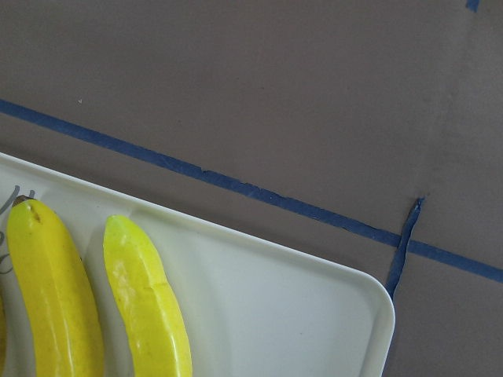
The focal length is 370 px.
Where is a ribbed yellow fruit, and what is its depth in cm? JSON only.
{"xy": [147, 304], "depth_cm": 24.2}
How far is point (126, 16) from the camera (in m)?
0.294
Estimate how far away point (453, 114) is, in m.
0.295
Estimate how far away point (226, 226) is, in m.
0.280
